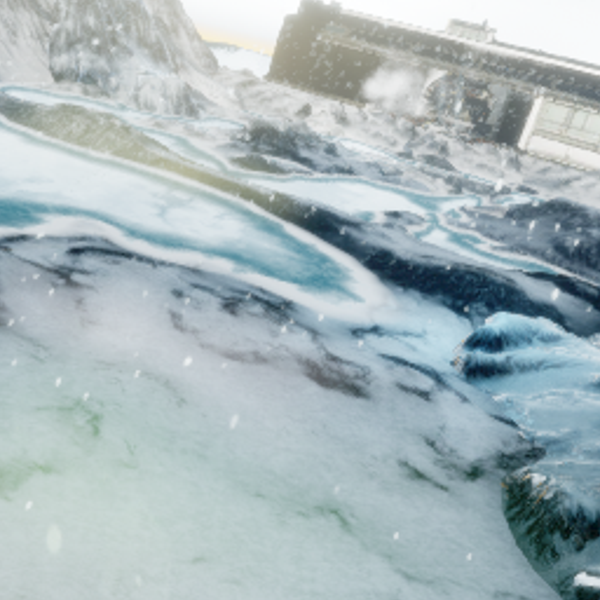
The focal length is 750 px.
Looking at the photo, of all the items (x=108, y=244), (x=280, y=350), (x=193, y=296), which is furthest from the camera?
(x=108, y=244)

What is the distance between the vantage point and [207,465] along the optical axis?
866 cm

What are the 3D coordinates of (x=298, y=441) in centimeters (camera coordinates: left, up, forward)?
(11, -175, 986)

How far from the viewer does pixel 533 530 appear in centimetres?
938

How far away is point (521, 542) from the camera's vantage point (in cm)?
941

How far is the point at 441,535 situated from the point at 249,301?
5349 mm

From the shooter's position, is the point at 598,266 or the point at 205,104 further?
the point at 205,104

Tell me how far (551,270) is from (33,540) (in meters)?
19.3

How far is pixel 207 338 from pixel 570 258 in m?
15.2

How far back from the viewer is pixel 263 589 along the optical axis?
7158 millimetres

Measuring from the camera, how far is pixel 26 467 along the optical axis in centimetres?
742

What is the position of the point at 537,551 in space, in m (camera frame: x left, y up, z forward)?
(-2.47, -2.71, 9.19)

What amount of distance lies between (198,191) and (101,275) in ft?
28.1

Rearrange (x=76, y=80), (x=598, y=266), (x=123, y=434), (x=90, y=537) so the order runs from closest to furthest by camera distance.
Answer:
1. (x=90, y=537)
2. (x=123, y=434)
3. (x=598, y=266)
4. (x=76, y=80)

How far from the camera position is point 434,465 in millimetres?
10296

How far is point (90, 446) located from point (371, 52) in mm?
36765

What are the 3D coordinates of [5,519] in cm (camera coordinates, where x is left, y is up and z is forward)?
(277, -204, 679)

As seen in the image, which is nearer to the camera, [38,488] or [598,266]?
[38,488]

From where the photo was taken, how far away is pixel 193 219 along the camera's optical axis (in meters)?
18.6

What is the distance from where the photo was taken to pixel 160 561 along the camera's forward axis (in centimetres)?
702

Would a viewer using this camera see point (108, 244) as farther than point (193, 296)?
Yes

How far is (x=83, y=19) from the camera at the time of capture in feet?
101

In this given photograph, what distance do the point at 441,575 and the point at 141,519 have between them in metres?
3.16
